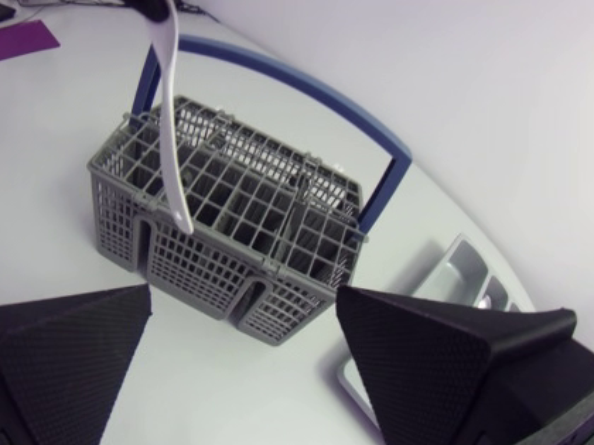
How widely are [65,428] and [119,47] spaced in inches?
30.04

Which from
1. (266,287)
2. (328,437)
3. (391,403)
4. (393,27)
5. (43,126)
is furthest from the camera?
(393,27)

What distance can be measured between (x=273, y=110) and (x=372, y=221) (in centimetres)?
43.1

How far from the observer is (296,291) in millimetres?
234

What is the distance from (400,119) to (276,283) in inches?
25.47

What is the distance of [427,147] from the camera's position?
72.7cm

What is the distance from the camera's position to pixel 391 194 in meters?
0.237

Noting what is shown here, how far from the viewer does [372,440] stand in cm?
27.8

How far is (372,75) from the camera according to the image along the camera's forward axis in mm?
730

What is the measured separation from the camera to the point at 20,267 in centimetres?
22.5

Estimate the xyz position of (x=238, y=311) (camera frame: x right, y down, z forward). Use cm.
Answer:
(-5.6, 8.8, 30.3)

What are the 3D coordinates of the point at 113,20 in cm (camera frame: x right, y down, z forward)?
(-48.8, -56.8, 65.5)

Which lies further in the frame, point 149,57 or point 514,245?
point 514,245

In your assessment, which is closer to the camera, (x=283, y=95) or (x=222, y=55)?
(x=222, y=55)

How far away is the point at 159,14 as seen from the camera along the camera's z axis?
0.109 metres

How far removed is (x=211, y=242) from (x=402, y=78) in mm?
674

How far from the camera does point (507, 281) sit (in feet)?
1.988
